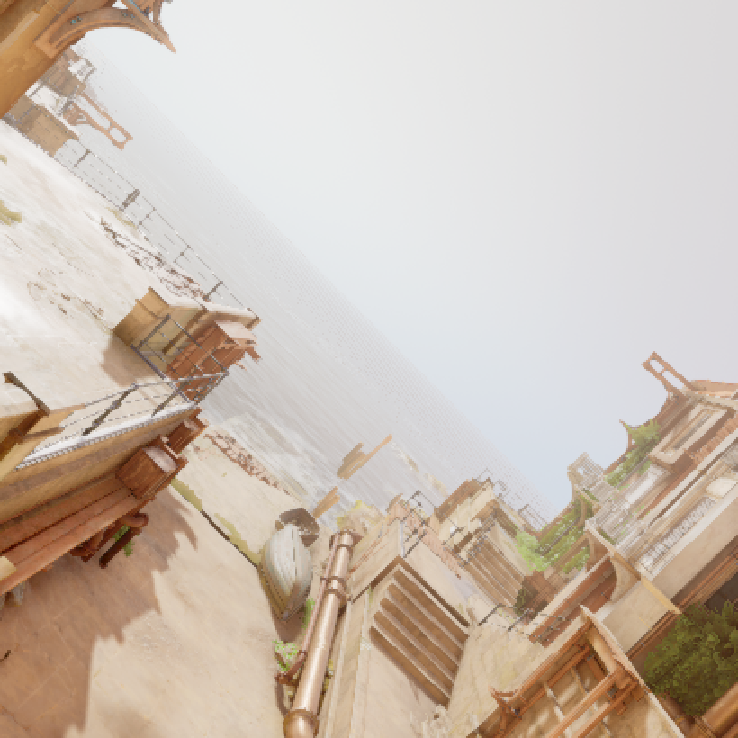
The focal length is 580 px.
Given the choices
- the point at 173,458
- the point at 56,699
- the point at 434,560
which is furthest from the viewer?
the point at 434,560

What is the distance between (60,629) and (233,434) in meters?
25.4

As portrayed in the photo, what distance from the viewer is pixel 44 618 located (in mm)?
8819

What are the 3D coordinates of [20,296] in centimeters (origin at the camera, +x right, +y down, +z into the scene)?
(-571, -119, 1000)

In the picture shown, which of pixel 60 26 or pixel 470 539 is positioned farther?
pixel 470 539

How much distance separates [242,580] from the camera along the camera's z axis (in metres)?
16.2

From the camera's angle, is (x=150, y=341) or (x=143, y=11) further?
(x=150, y=341)

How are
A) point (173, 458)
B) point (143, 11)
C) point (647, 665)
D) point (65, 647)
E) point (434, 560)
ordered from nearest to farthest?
point (143, 11) < point (65, 647) < point (173, 458) < point (647, 665) < point (434, 560)

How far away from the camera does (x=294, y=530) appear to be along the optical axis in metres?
19.8

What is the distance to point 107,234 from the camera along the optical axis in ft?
58.0

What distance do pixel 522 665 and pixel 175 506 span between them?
1005cm

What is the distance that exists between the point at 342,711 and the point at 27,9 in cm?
1291

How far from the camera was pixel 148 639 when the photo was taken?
10.8m

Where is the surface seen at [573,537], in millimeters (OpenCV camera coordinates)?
(10802, 8880, 29408)

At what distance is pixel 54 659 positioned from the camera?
849 cm

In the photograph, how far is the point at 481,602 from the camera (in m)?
19.6

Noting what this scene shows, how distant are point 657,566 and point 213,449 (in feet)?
62.6

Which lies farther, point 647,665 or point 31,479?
point 647,665

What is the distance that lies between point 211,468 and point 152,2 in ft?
61.1

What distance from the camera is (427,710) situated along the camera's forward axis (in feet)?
45.8

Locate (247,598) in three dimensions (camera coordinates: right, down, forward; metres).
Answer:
(-3.19, 6.17, 15.64)

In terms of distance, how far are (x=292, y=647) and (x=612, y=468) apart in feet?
76.4

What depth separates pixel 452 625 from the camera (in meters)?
16.7
